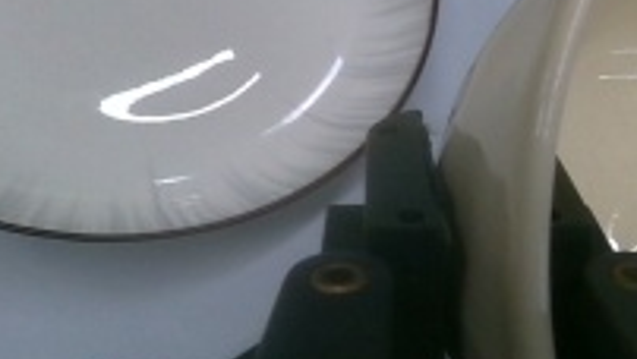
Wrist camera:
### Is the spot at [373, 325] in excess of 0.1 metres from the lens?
no

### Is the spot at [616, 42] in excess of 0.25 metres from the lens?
no

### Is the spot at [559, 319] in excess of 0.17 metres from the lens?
no

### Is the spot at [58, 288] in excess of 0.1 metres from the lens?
yes

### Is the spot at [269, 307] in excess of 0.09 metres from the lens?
yes

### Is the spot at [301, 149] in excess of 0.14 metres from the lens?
yes

